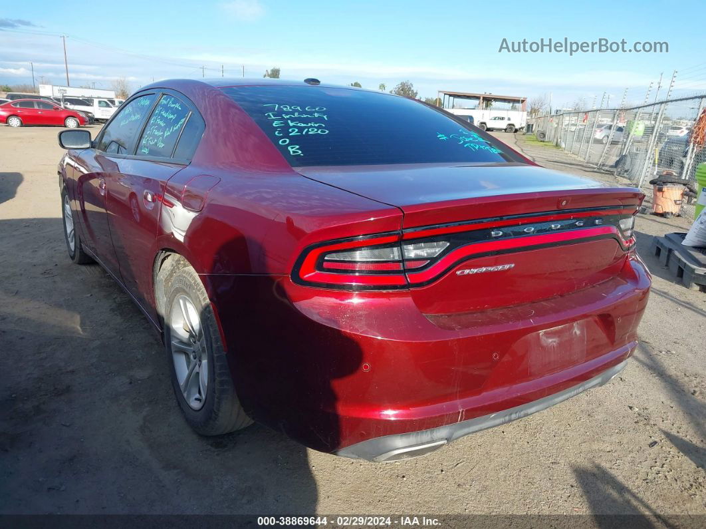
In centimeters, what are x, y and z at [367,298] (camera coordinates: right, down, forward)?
(5, 11, 168)

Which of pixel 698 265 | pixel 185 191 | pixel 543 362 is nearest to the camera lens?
pixel 543 362

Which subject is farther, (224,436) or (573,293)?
(224,436)

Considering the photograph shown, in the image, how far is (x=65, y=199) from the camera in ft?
16.0

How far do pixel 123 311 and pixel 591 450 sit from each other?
325 cm

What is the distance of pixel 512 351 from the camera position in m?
1.86

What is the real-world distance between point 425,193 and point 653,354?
2649 mm

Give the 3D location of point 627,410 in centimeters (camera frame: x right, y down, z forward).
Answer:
(152, 80, 288)

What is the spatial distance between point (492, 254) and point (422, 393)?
53 cm

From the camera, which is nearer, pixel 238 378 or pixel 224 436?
pixel 238 378

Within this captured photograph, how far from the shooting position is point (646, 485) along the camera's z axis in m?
2.29

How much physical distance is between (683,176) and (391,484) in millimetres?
10629

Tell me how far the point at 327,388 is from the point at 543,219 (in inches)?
39.2

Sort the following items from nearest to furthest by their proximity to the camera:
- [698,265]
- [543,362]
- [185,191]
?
[543,362]
[185,191]
[698,265]

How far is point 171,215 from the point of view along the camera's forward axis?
241 cm

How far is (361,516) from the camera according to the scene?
2070mm

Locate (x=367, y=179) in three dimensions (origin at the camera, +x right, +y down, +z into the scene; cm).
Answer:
(6, -33, 201)

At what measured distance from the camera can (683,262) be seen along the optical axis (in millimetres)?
5207

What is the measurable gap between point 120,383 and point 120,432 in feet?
1.61

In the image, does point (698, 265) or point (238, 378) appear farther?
point (698, 265)

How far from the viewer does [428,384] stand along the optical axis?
1.73 meters

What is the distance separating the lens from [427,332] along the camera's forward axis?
1.69 m

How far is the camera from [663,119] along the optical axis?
11977mm
